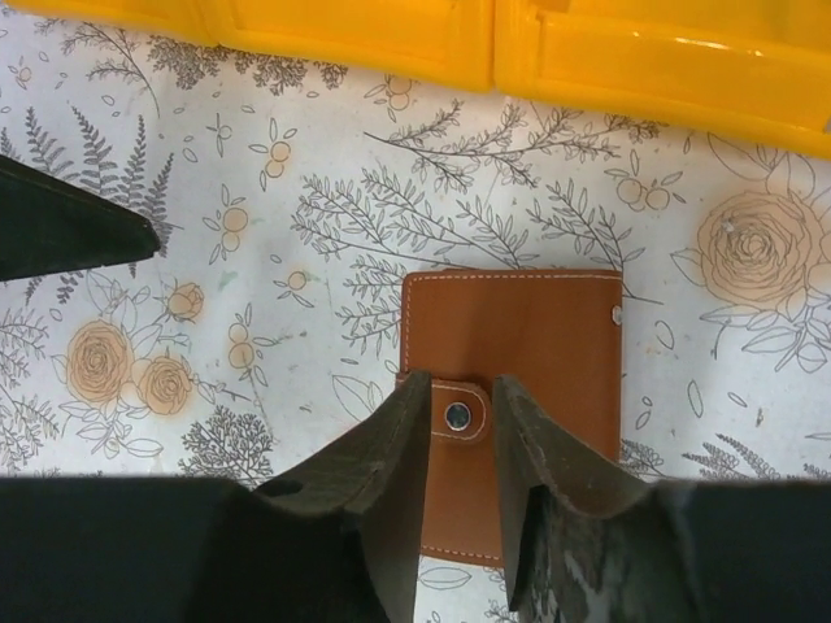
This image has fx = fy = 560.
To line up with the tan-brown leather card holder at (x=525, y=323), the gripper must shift right.
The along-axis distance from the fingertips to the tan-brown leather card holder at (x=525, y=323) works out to 0.042 m.
